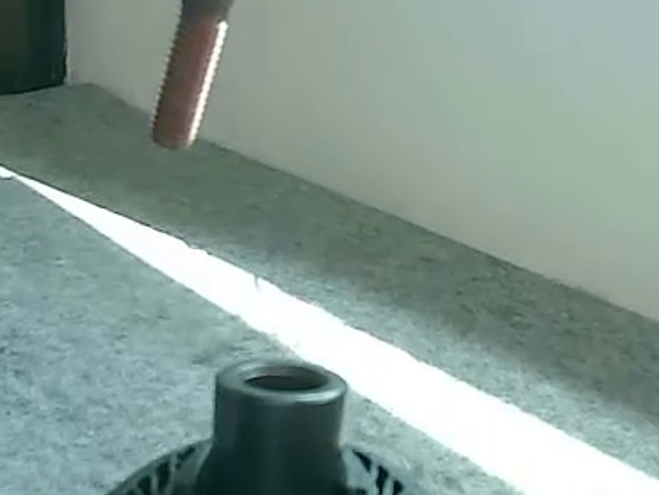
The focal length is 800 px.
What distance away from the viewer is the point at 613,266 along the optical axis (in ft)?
1.588

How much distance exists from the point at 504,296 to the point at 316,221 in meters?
0.139

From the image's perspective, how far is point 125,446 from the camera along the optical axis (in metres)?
0.320

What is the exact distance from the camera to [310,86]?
1.941 feet

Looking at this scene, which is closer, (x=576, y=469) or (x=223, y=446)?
(x=223, y=446)

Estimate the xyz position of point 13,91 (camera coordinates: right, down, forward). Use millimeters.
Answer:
(-284, -139, 732)

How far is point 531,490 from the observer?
326mm

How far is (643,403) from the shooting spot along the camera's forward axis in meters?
0.395

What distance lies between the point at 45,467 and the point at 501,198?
0.328 metres

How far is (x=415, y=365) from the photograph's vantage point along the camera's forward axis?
40.0 centimetres

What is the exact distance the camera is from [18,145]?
1.994 feet

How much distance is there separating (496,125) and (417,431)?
23.1 cm

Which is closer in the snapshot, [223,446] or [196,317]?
[223,446]

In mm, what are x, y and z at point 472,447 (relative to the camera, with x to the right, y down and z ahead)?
(63, 87, 346)

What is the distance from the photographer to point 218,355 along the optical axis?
387 mm

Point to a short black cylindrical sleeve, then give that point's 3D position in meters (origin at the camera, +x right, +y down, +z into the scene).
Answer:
[264,479], at (-0.009, 0.032, 0.108)

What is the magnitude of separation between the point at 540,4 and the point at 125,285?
0.283 meters
